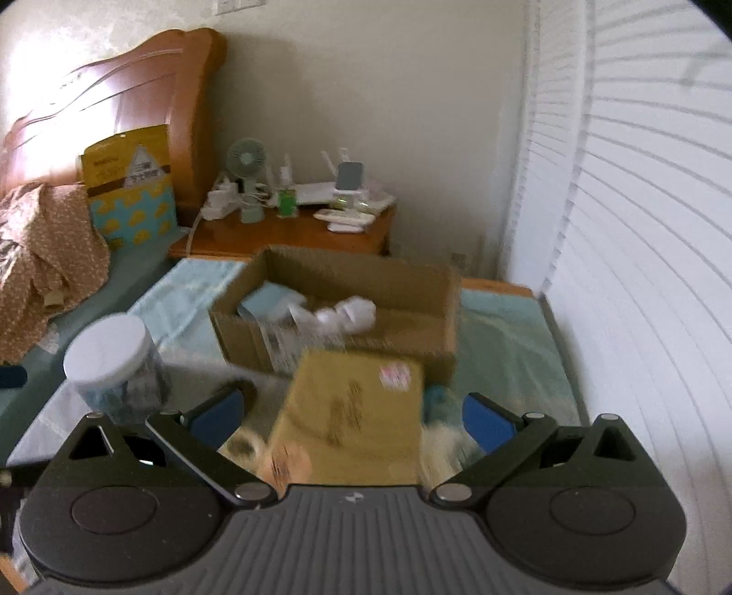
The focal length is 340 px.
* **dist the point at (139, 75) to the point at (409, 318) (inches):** 44
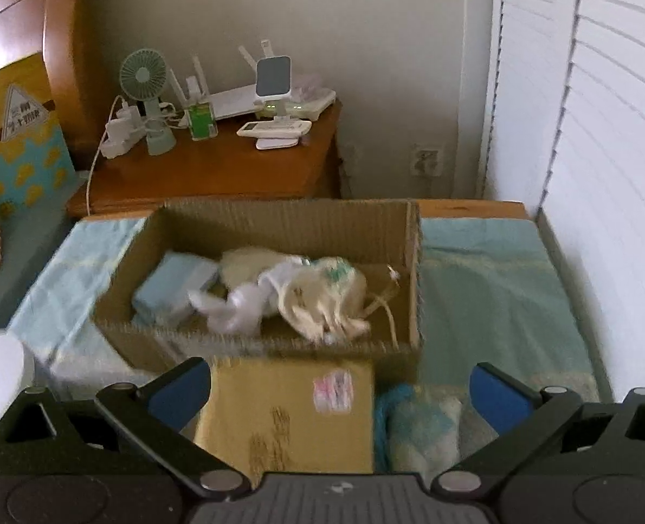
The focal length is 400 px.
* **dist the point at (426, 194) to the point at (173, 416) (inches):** 39
